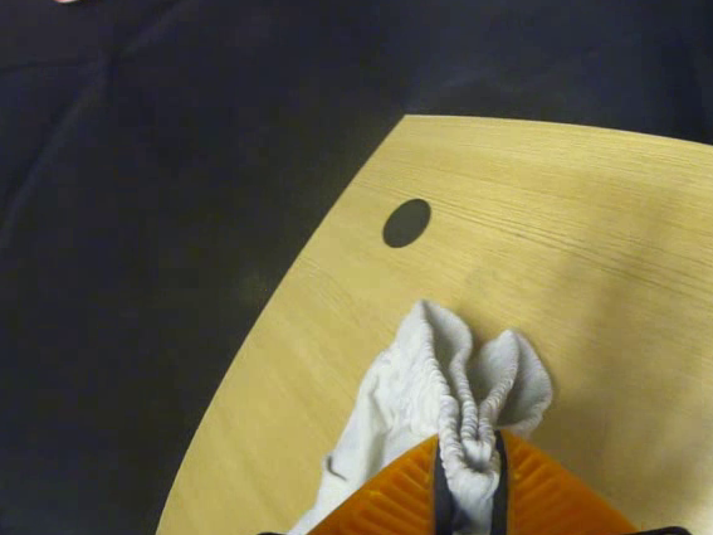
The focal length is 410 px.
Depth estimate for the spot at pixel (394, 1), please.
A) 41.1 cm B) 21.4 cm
A
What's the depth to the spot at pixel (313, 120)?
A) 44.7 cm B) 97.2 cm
A
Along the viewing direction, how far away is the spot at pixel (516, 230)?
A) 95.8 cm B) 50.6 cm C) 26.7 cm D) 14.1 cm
C
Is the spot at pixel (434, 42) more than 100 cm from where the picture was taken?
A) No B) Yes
A
